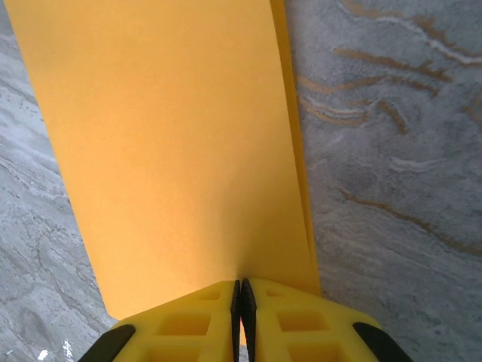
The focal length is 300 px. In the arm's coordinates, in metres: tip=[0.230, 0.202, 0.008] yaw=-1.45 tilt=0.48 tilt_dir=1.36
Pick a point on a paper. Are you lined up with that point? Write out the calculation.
Paper: pixel (161, 94)
Where the gripper would land: (245, 292)
Error right in the image ≈ -0.025 m
Error up in the image ≈ 0.060 m
Image right, in the arm's axes = (cos(yaw), sin(yaw)) = (cos(-1.45), sin(-1.45)) = (0.121, -0.993)
Image up, in the arm's axes = (-sin(yaw), cos(yaw)) = (0.993, 0.121)
Move = error right · image right + error up · image up = -0.025 · (0.121, -0.993) + 0.060 · (0.993, 0.121) = (0.057, 0.032) m
Goal = tip + move = (0.230, 0.202) + (0.057, 0.032) = (0.287, 0.234) m
Distance to move = √(0.057² + 0.032²) = 0.065 m
Lined up (within 0.02 m)? 0.065 ≥ 0.02, so no
